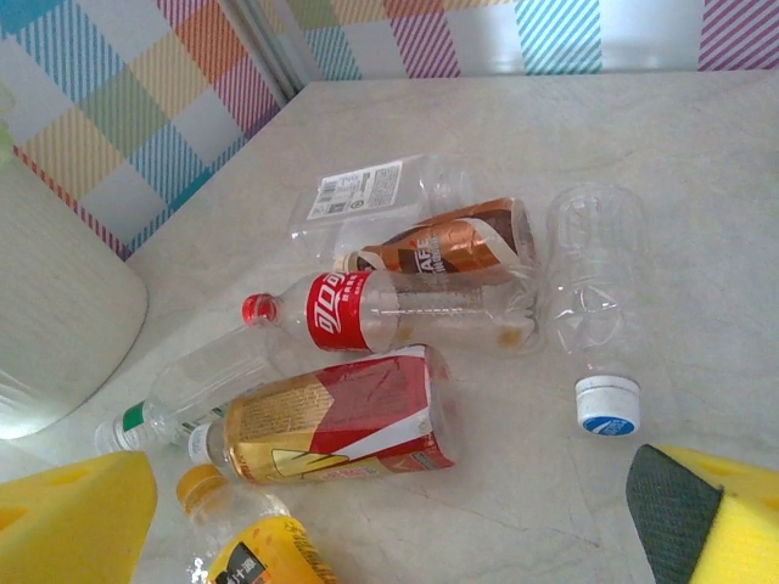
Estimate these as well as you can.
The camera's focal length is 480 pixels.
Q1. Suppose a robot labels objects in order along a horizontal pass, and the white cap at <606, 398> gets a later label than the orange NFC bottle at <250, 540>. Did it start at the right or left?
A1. left

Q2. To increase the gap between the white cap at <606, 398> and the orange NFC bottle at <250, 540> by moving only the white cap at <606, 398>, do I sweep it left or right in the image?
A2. right

